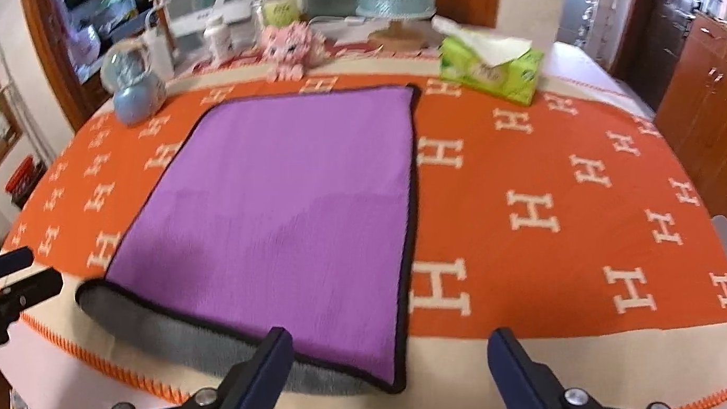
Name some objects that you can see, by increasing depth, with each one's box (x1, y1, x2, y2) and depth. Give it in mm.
- purple cloth: [107, 87, 413, 384]; 263 mm
- green tissue box: [440, 36, 543, 105]; 348 mm
- pink plush toy: [261, 22, 325, 81]; 392 mm

